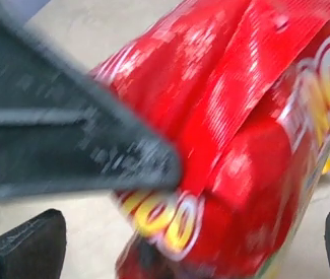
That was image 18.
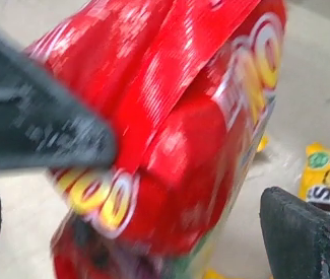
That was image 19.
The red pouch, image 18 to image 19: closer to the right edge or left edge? left edge
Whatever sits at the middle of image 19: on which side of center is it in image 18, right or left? right
